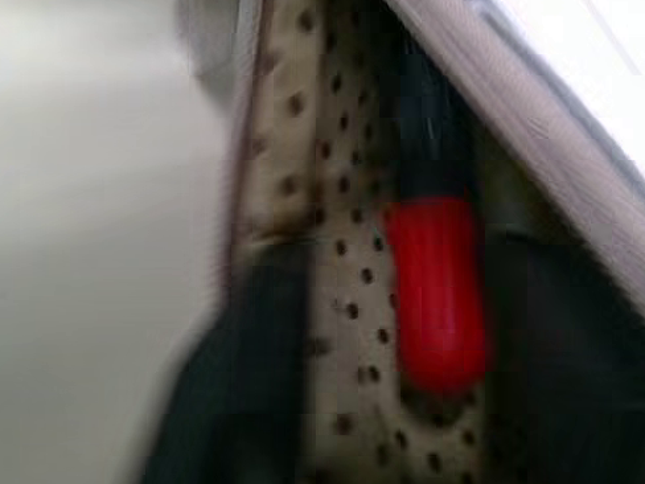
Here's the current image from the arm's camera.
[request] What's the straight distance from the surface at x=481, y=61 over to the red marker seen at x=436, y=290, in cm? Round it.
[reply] 4 centimetres
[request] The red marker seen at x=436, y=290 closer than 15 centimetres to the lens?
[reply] yes
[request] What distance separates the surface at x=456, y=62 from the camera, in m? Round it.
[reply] 0.07 metres
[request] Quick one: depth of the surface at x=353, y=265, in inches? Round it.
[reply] 4 inches
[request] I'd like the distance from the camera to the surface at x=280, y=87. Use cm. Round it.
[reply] 9 centimetres
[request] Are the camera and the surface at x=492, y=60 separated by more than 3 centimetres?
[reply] yes
